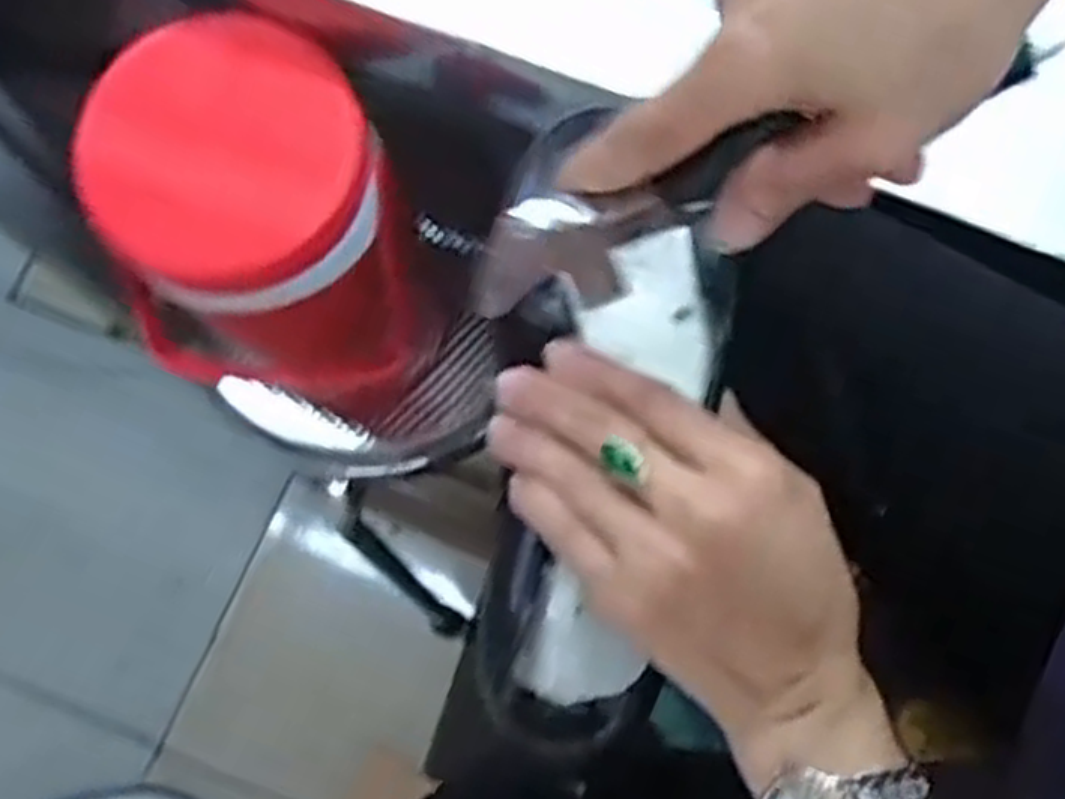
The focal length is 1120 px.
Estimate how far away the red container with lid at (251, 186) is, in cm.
65.4
